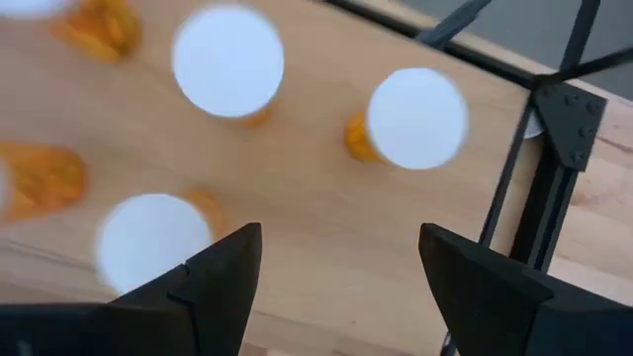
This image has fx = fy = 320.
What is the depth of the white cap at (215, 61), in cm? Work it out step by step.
Actual size ≈ 4.4 cm
Edges: (172, 61), (283, 61)
Size in pixels = 283 - 172 = 111 px
Depth = focal length × actual size / size in pixels = 320 × 4.4 / 111 = 12.7 cm
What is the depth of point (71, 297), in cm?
23.2
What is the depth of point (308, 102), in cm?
20.3
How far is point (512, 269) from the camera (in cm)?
7.0
